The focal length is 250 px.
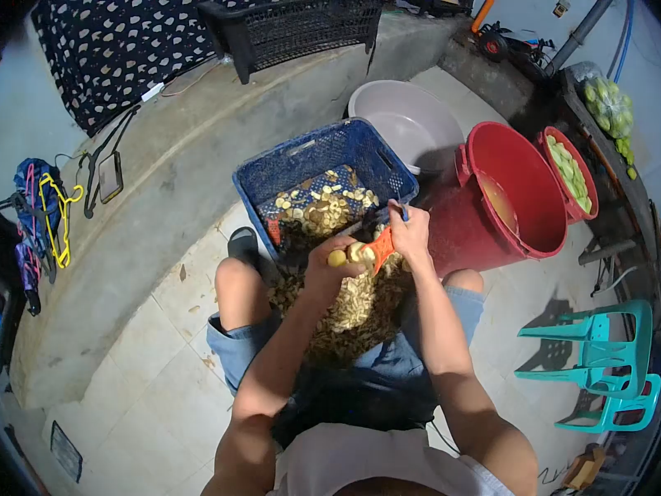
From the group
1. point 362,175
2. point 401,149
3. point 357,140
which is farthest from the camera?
point 401,149

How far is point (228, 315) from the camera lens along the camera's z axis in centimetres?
41.5

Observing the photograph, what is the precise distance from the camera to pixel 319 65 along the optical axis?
70.1cm

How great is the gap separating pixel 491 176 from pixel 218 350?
3.456ft

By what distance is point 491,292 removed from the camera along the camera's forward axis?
98.4cm

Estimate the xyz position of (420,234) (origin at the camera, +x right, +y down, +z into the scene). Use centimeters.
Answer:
(15.6, -2.3, 42.1)

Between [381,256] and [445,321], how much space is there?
16.1cm

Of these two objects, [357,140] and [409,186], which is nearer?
[409,186]

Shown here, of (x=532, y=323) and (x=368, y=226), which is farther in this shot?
(x=532, y=323)

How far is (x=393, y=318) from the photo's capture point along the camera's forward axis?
0.939 meters

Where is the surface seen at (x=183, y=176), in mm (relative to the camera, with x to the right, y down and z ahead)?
(-429, -206, 624)

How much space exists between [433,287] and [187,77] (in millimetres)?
970

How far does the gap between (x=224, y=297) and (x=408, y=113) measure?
127.1cm

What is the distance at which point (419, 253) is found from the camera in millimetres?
424

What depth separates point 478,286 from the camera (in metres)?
0.469

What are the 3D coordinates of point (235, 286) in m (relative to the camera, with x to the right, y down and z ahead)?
(-0.166, 0.067, 0.421)

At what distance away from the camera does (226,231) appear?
3.034 feet

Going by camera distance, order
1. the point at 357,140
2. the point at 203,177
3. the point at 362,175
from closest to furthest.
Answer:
the point at 203,177
the point at 357,140
the point at 362,175

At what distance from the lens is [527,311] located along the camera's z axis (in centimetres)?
101.1

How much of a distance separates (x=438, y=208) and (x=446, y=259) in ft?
0.626

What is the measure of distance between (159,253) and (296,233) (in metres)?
0.526

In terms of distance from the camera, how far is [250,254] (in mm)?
915

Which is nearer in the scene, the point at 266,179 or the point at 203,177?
the point at 203,177
